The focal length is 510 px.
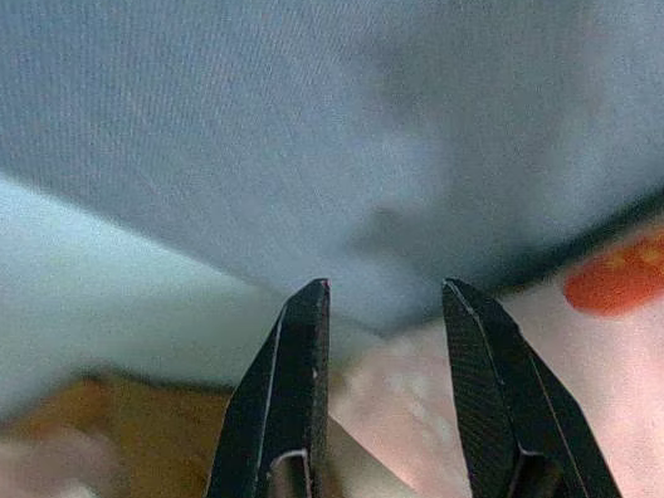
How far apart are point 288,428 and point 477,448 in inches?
1.38

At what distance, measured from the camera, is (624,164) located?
23.4 cm

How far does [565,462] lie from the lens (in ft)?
0.226

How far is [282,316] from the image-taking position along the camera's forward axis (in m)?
0.092

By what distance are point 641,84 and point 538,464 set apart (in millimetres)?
176

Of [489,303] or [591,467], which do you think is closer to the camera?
[591,467]

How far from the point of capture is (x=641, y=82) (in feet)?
0.620

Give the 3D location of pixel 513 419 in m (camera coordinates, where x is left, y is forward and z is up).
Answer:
(-0.027, 0.075, -0.025)

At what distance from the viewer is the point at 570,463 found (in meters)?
0.069

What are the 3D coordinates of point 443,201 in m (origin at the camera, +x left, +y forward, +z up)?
(-0.047, 0.213, 0.020)

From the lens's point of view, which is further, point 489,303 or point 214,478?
point 489,303

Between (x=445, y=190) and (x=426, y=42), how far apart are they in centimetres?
7.0

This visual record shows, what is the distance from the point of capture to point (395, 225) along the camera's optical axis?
0.720ft

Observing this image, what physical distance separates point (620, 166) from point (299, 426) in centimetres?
22.3

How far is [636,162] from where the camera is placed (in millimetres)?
237

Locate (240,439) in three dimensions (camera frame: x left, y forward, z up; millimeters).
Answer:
(13, 73, -27)

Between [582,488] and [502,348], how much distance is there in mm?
23

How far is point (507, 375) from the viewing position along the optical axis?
0.081m

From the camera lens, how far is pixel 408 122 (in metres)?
0.175
